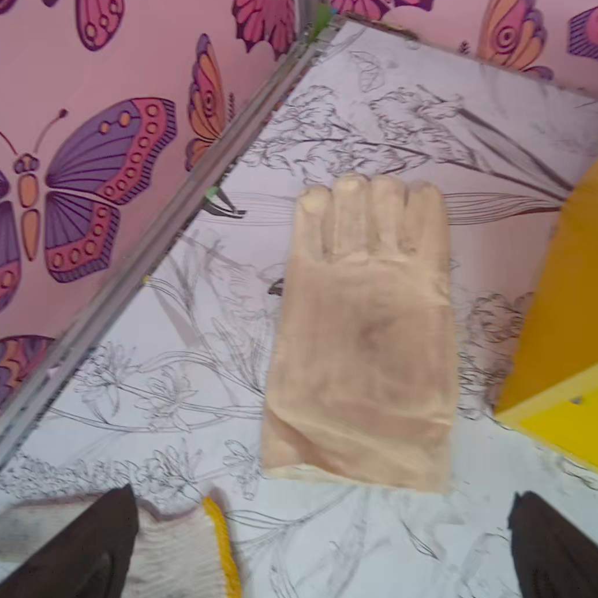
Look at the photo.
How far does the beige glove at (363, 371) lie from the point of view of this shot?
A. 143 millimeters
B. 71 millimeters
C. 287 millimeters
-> C
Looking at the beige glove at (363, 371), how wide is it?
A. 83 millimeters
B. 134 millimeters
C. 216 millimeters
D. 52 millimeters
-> B
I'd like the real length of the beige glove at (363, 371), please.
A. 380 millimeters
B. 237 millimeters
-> B
